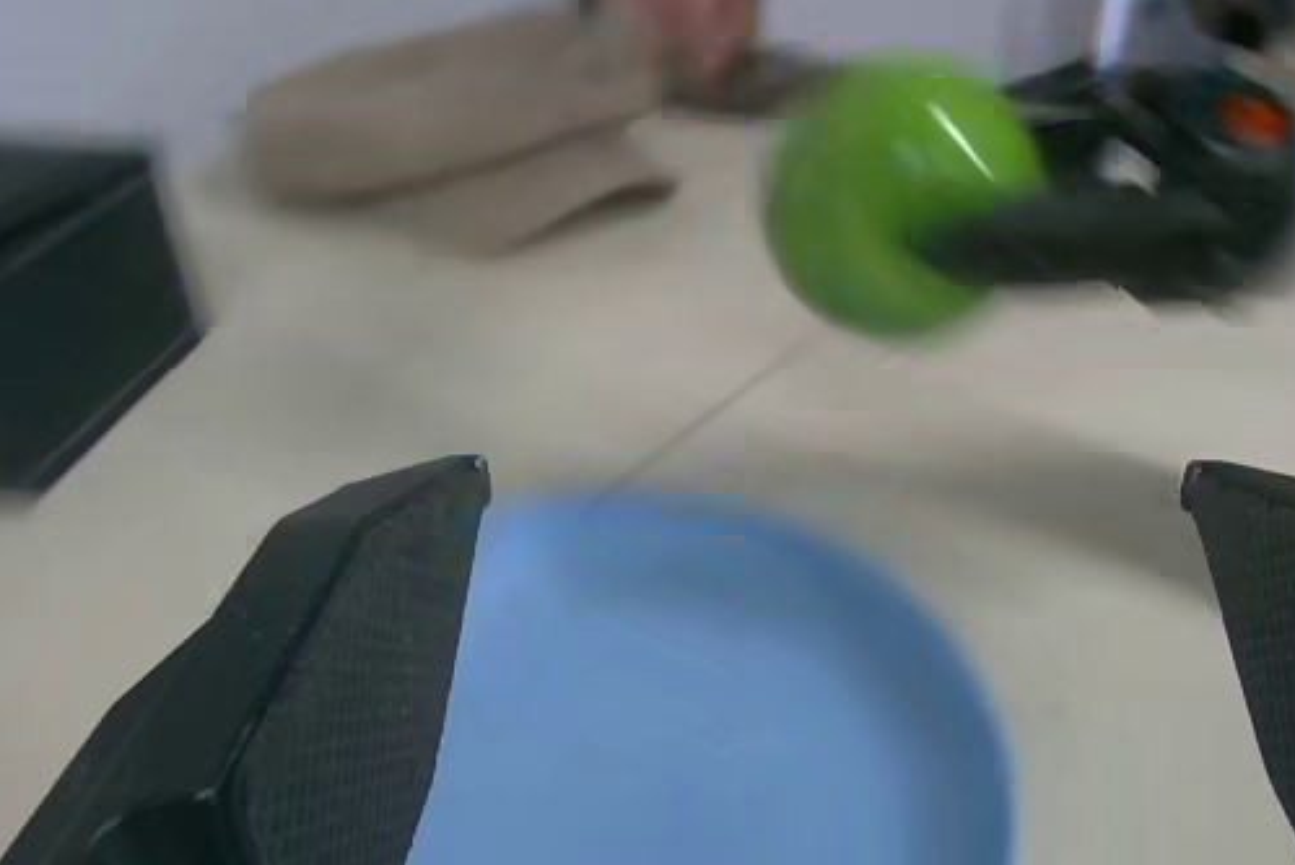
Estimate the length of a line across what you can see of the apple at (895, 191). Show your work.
Physical size ≈ 6.7 cm
Opposite edges: (831, 319), (957, 68)
Apparent size = √((957 - 831)² + (319 - 68)²) = 281 px
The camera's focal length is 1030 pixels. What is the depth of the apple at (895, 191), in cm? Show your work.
Distance from the camera = focal length × physical size / apparent size = 1030 × 6.7 / 281 = 24.6 cm
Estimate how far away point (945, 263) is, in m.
0.24
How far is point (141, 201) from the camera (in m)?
0.39
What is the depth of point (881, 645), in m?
0.28
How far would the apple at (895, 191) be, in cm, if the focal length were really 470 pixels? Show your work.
Distance from the camera = focal length × physical size / apparent size = 470 × 6.7 / 281 = 11.2 cm
